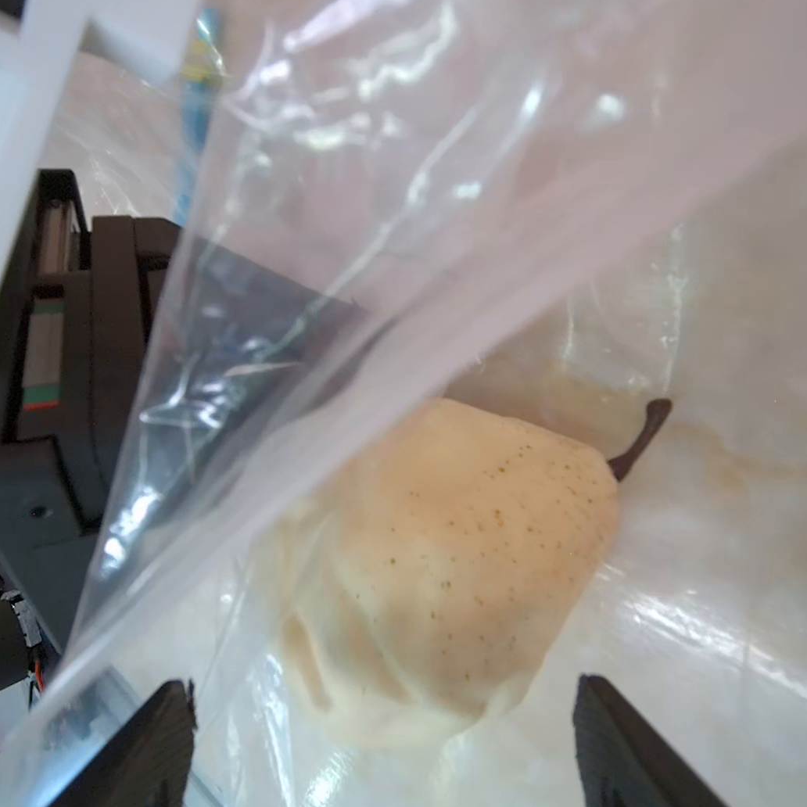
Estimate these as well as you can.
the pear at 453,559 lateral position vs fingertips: 0.014 metres to the right
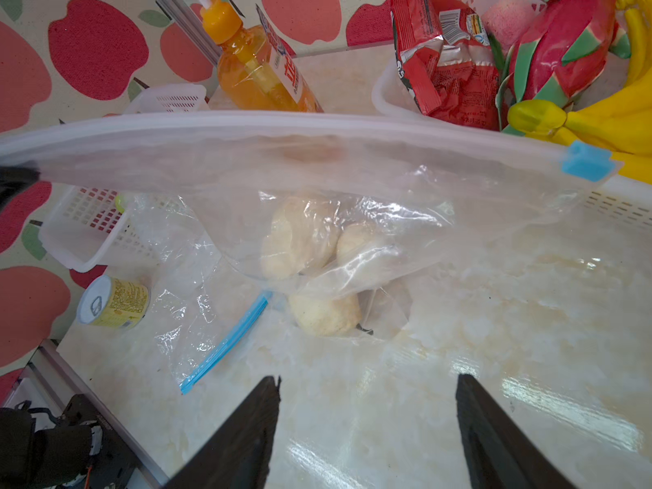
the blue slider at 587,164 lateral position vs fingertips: 0.079 metres to the right
